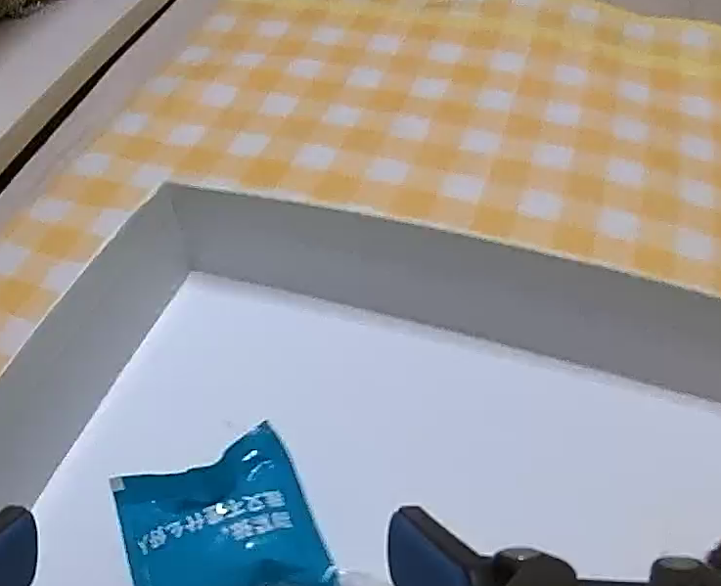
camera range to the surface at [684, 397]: 0.258 meters
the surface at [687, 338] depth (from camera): 0.246 meters
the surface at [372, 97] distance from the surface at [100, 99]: 0.174 meters
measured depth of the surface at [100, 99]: 0.433 meters
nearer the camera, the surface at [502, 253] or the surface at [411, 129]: the surface at [502, 253]
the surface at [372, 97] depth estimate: 0.406 meters
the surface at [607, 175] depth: 0.354 meters
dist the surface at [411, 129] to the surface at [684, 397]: 0.202 meters
